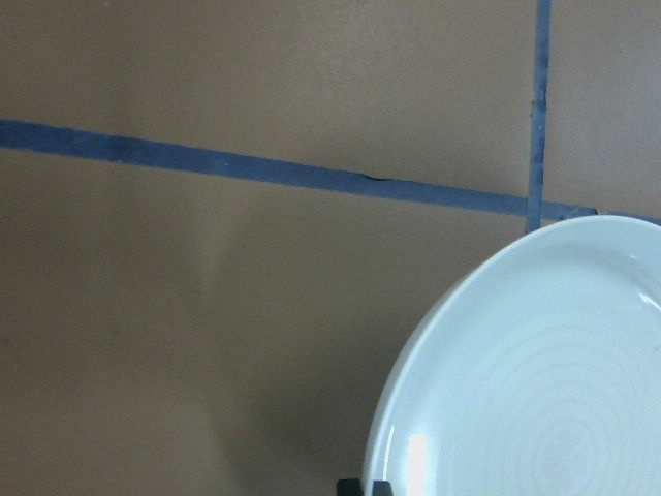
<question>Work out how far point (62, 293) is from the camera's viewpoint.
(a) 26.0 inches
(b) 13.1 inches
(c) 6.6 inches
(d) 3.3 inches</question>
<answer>(c)</answer>
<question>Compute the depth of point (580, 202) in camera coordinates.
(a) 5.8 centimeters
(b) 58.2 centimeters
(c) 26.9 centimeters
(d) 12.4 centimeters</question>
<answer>(c)</answer>
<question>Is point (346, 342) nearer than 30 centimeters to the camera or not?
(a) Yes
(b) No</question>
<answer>(a)</answer>
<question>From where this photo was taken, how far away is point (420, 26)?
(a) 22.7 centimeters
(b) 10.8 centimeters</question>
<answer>(a)</answer>
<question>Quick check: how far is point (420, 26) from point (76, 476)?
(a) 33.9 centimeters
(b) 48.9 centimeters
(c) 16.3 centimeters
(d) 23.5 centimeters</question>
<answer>(d)</answer>
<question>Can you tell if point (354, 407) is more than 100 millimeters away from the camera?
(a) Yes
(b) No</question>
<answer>(a)</answer>
